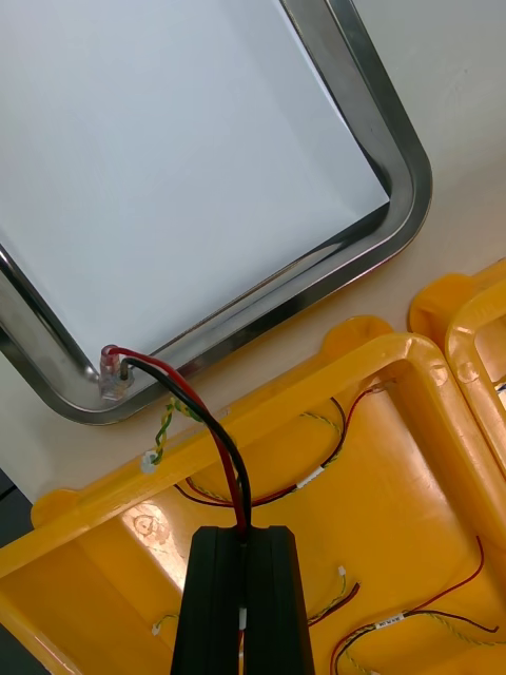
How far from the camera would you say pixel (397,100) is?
206 millimeters.

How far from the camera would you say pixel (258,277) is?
259 millimeters.

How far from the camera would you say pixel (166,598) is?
332 millimeters.

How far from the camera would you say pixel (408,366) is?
218 millimeters.

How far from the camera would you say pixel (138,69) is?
226 millimeters.

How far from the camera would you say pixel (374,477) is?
303 millimeters.

